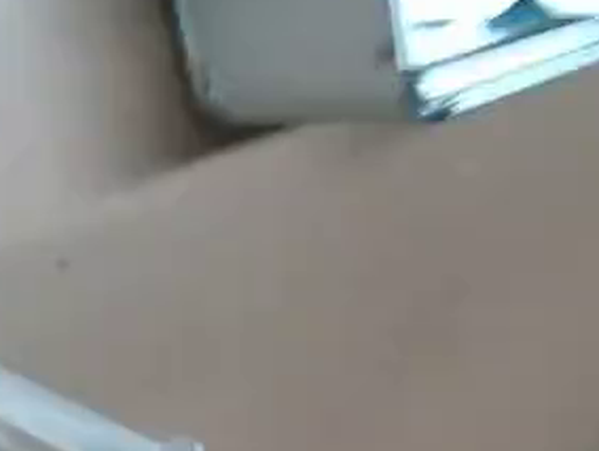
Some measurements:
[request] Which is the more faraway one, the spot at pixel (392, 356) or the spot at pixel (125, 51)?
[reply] the spot at pixel (392, 356)
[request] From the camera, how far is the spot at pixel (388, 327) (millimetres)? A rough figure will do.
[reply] 411 mm
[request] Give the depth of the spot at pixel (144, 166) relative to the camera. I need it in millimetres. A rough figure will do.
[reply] 312 mm
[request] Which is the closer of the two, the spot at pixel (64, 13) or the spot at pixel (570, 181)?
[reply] the spot at pixel (64, 13)
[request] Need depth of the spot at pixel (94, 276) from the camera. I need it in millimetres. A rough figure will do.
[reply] 301 mm
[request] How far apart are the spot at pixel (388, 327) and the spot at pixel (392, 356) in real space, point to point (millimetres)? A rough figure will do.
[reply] 17 mm
